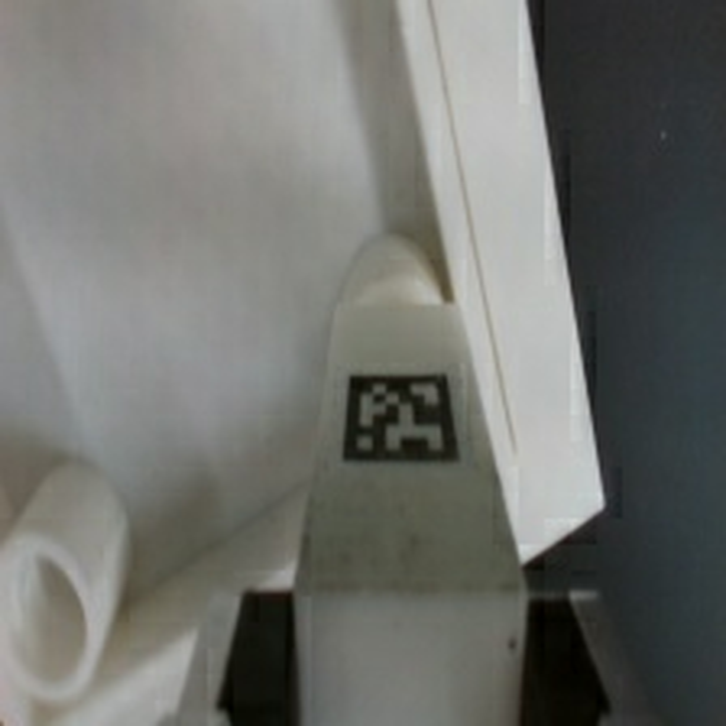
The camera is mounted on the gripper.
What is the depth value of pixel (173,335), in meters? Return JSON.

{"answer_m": 0.16}

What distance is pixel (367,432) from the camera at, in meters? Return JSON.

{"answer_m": 0.08}

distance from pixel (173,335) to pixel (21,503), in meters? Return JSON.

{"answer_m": 0.07}

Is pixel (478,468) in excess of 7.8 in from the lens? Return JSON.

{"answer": false}

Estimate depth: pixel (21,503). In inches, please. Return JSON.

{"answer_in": 7}

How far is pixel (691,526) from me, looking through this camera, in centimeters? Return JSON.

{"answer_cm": 18}

